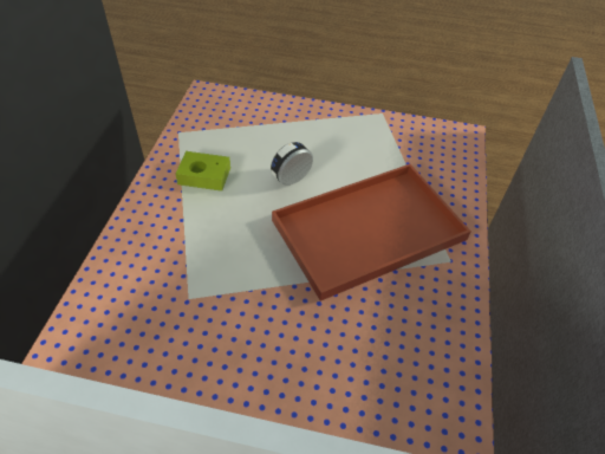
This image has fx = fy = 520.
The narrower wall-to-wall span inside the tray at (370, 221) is 7.4in.
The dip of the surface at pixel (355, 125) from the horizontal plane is 0 deg.
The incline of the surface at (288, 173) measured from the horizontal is 90 deg.
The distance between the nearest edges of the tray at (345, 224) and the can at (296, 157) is 2.4in.
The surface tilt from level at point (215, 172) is 1 deg.
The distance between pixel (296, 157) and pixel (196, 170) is 8.3in.
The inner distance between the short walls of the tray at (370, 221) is 11.9in.
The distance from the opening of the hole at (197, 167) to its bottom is 0.8in.
